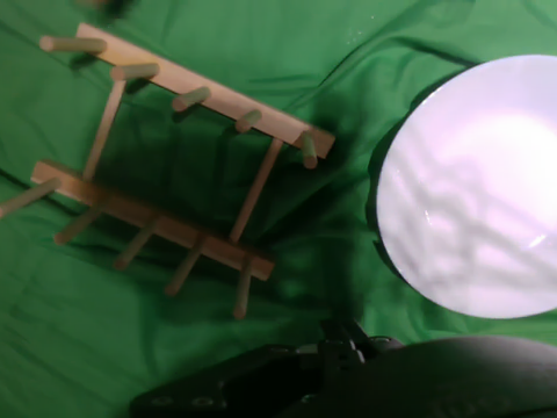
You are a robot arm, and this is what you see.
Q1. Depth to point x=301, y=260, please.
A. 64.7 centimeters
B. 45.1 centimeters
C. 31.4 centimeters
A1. B

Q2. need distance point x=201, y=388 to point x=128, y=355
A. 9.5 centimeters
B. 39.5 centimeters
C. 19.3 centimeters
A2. B

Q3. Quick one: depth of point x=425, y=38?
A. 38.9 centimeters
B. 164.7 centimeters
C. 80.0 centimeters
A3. A

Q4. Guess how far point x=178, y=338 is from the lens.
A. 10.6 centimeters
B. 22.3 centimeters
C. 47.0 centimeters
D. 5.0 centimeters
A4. C

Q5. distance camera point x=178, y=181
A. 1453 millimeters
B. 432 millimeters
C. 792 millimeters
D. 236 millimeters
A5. B

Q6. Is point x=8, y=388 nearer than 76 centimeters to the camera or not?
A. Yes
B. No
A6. A

